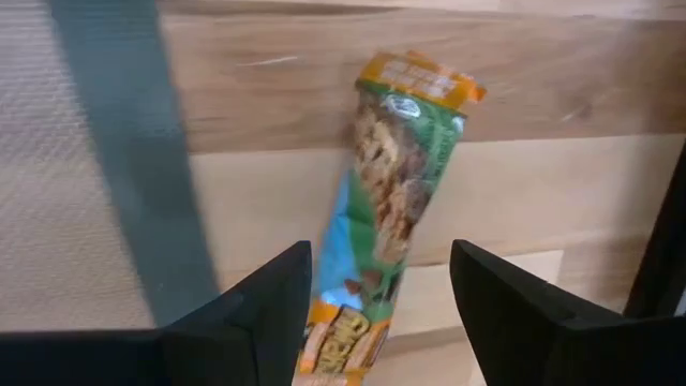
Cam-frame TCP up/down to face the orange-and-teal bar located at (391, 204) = up
